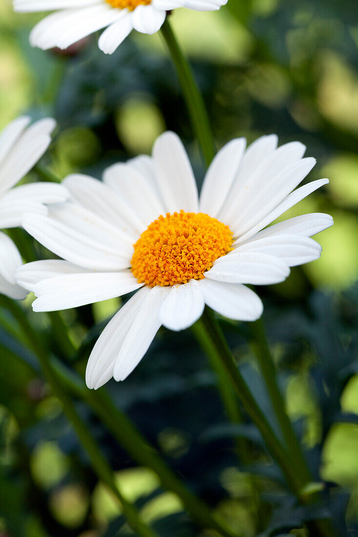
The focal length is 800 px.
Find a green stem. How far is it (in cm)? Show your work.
Pixel: (242, 390)
Edge pixels: (201, 317), (300, 494)
Size in the image = √((300 − 201)² + (494 − 317)²) = 203 px
True size ≈ 3.1 cm
Distance from the camera = focal length × true size / size in the image = 800 × 3.1 / 203 = 12.2 cm
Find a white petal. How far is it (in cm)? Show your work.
Pixel: (81, 289)
Edge pixels: (33, 302), (143, 284)
Size in the image = √((143 − 33)² + (302 − 284)²) = 111 px
True size ≈ 1.6 cm
Distance from the camera = focal length × true size / size in the image = 800 × 1.6 / 111 = 11.5 cm
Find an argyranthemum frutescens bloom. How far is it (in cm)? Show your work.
Pixel: (172, 241)
Edge pixels: (34, 301), (326, 181)
Size in the image = √((326 − 34)² + (301 − 181)²) = 316 px
True size ≈ 4.9 cm
Distance from the camera = focal length × true size / size in the image = 800 × 4.9 / 316 = 12.4 cm
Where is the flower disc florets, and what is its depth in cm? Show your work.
Pixel: (179, 248)
Edge pixels: (132, 268), (228, 227)
Size in the image = √((228 − 132)² + (268 − 227)²) = 104 px
True size ≈ 1.6 cm
Distance from the camera = focal length × true size / size in the image = 800 × 1.6 / 104 = 12.3 cm
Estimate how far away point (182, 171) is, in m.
0.138
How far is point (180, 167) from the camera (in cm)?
13.9
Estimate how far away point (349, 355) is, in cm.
16.0
